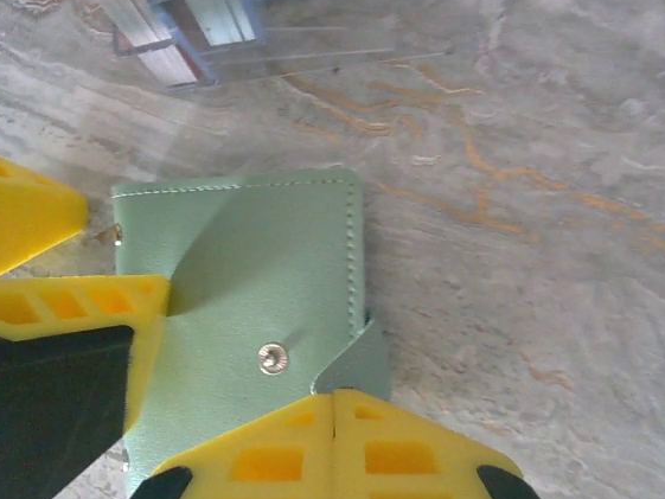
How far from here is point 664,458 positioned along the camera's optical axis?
12.7 cm

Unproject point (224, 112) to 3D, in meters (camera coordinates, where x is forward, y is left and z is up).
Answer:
(0.151, 0.036, 0.045)

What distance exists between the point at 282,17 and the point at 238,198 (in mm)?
62

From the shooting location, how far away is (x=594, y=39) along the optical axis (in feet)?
0.42

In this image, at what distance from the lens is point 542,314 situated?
133 mm

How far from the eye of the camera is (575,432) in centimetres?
13.2

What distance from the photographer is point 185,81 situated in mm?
146

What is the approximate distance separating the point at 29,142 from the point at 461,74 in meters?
0.15

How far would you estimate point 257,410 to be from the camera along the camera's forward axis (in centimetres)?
13.1

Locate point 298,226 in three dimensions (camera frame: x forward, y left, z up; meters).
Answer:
(0.129, 0.010, 0.006)

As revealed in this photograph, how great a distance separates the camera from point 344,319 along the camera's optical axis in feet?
0.41

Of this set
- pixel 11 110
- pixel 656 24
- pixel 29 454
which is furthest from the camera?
pixel 11 110

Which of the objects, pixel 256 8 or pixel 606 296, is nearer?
pixel 256 8

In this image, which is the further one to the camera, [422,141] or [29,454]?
[422,141]

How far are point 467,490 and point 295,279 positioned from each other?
0.255ft

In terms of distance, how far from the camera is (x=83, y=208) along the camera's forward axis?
0.527 ft

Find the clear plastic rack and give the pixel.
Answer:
[203,21]

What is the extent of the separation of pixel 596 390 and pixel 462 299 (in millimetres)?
44
